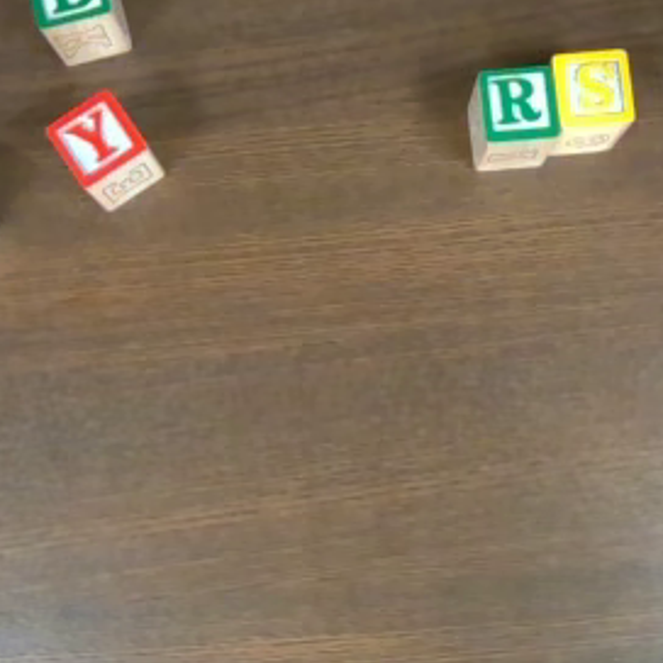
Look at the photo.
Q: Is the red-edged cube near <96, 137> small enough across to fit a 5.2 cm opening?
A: Yep.
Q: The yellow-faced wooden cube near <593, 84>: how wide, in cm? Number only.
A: 3.0
